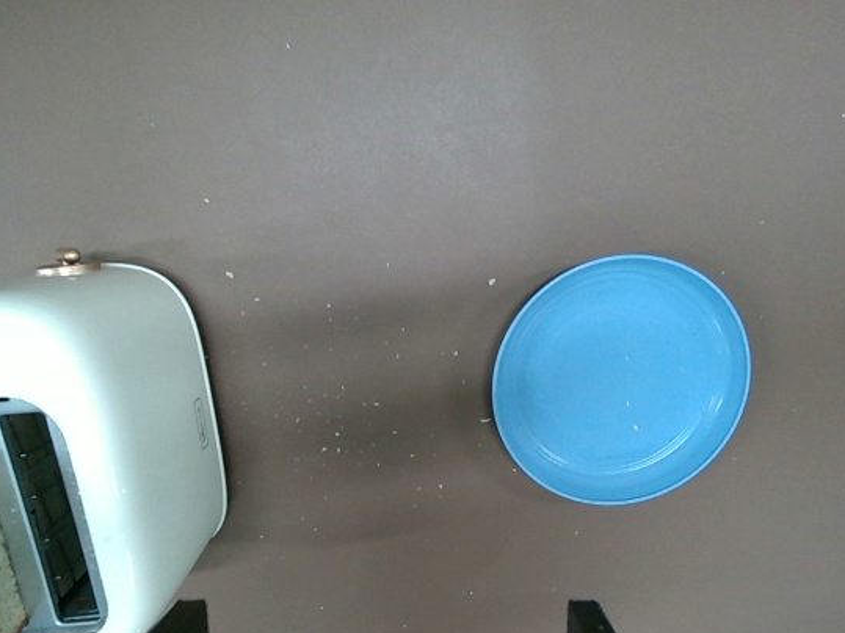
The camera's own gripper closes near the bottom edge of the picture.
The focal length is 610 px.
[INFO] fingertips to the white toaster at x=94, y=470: 23.4 centimeters
